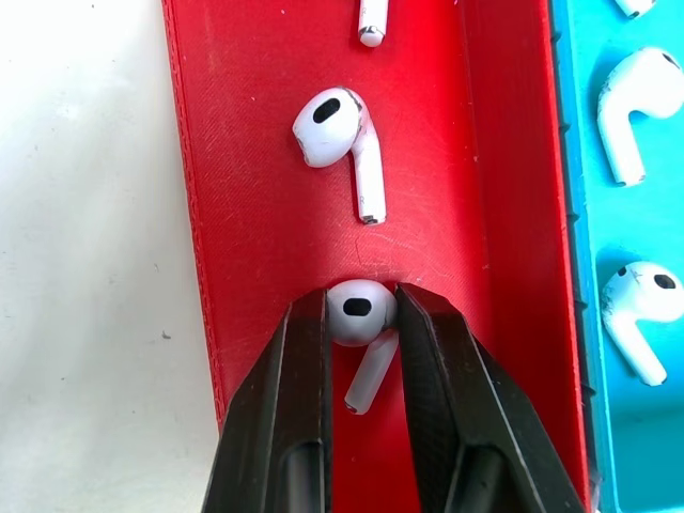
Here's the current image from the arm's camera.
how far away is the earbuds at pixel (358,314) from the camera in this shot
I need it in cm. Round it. 9
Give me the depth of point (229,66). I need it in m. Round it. 0.10
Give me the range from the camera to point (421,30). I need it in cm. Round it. 11
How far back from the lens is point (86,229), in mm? 110
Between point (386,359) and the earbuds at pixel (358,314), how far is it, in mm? 16
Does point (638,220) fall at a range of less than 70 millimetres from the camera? no
